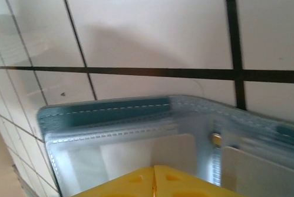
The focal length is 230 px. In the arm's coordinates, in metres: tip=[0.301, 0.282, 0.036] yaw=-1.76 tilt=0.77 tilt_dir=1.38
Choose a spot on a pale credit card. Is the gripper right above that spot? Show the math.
Pale credit card: pixel (188, 149)
Going straight down, the gripper lands at: (190, 148)
Error right in the image ~ 0.010 m
Error up in the image ~ 0.014 m
Image right, in the arm's axes = (cos(yaw), sin(yaw)) = (cos(-1.76), sin(-1.76)) = (-0.188, -0.982)
Image up, in the arm's axes = (-sin(yaw), cos(yaw)) = (0.982, -0.188)
Move = error right * image right + error up * image up = 0.010 * (-0.188, -0.982) + 0.014 * (0.982, -0.188) = (0.012, -0.012) m
Target = tip + move = (0.301, 0.282) + (0.012, -0.012) = (0.313, 0.270) m
Distance to move = sqrt(0.012**2 + (-0.012)**2) = 0.017 m
Lined up (within 0.02 m)? 0.017 < 0.02, so yes
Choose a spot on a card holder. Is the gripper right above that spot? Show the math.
Card holder: pixel (108, 111)
Going straight down, the gripper lands at: (190, 148)
Error right in the image ~ -0.017 m
Error up in the image ~ 0.027 m
Image right, in the arm's axes = (cos(yaw), sin(yaw)) = (cos(-1.76), sin(-1.76)) = (-0.188, -0.982)
Image up, in the arm's axes = (-sin(yaw), cos(yaw)) = (0.982, -0.188)
Move = error right * image right + error up * image up = -0.017 * (-0.188, -0.982) + 0.027 * (0.982, -0.188) = (0.030, 0.012) m
Target = tip + move = (0.301, 0.282) + (0.030, 0.012) = (0.331, 0.294) m
Distance to move = sqrt(0.030**2 + 0.012**2) = 0.032 m
Lined up (within 0.02 m)? 0.032 >= 0.02, so no
